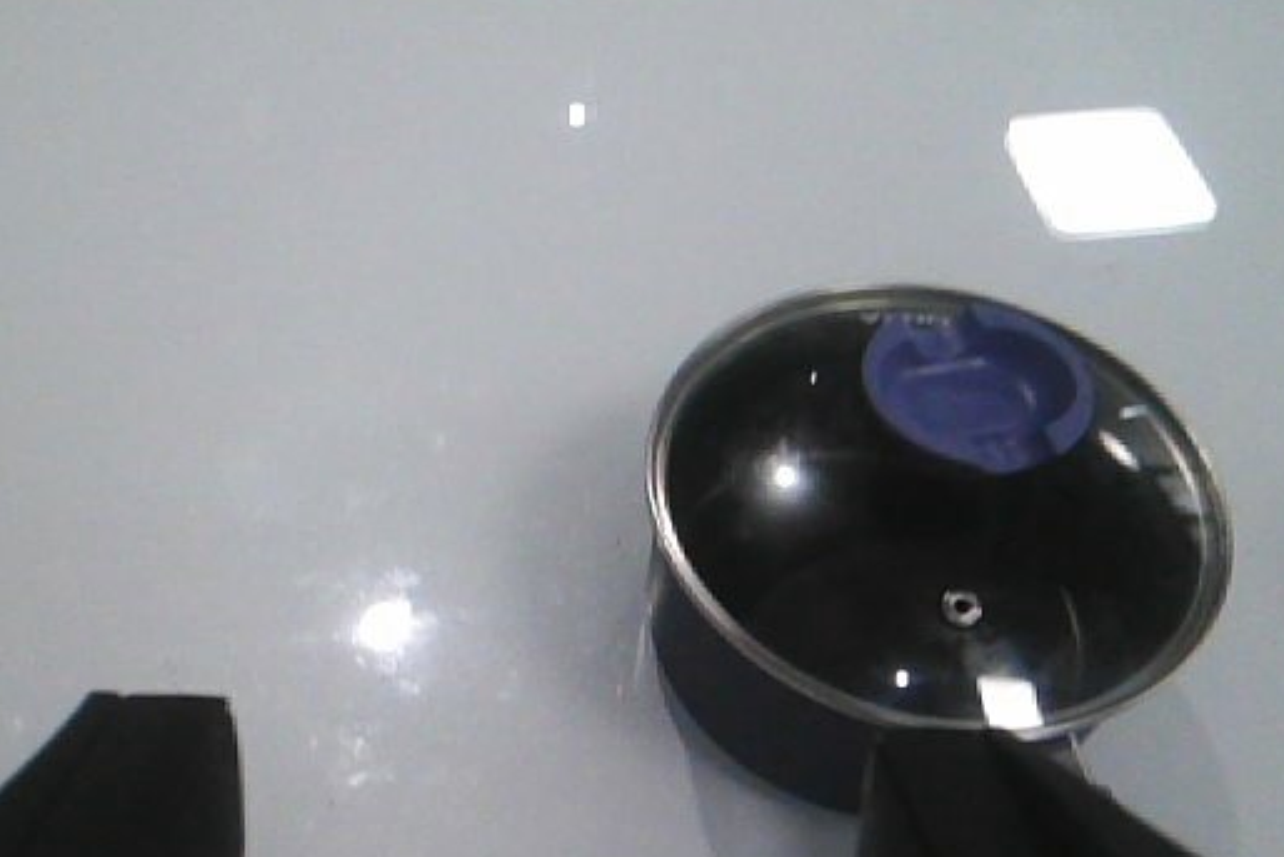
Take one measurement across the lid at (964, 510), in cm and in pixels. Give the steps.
Physical size: about 17.1 cm
Edges: (650, 488), (1228, 530)
Apparent size = sqrt((1228 - 650)^2 + (530 - 488)^2) = 580 px
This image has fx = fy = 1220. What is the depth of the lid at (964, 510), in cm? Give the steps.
Depth = focal length * physical size / apparent size = 1220 * 17.1 / 580 = 36.0 cm
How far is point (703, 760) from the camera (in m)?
0.415
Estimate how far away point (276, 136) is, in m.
0.599
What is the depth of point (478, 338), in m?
0.524
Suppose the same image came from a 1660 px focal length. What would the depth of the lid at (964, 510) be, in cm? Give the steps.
Depth = focal length * physical size / apparent size = 1660 * 17.1 / 580 = 48.9 cm
